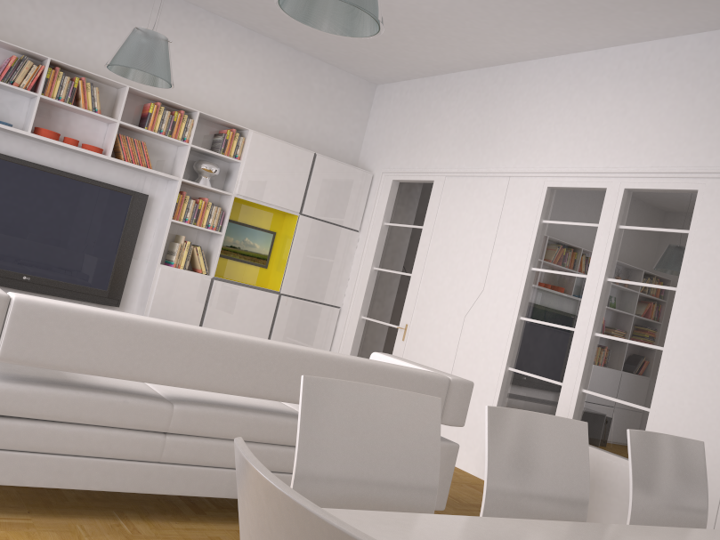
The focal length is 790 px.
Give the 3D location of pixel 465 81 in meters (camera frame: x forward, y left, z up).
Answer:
(7.47, -1.00, 1.80)

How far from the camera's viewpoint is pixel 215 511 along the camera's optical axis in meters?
3.81

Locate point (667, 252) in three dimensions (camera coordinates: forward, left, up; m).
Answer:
(5.28, -2.09, 0.12)

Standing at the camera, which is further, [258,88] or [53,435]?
[258,88]

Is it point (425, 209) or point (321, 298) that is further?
point (425, 209)

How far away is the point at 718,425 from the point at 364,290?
4.06m

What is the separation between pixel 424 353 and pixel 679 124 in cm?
294

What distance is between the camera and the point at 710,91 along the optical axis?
5.22 metres

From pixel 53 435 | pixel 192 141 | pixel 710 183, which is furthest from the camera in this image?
pixel 192 141

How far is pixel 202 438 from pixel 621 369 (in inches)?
122

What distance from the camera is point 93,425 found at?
130 inches

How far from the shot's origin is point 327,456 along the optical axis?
2053mm

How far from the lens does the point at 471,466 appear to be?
20.7 feet

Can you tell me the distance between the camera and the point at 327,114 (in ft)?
27.8

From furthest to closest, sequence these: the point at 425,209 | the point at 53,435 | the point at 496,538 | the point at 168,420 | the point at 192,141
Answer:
the point at 425,209 > the point at 192,141 > the point at 168,420 > the point at 53,435 > the point at 496,538

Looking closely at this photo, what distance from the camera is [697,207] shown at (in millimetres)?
5115

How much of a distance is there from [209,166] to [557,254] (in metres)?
3.36

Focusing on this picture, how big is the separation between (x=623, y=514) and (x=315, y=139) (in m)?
4.98

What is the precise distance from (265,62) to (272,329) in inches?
107

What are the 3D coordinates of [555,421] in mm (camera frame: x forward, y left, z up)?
(2610, -650, -502)

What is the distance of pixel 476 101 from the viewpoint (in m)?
7.26

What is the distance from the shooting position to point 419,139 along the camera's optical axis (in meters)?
7.88
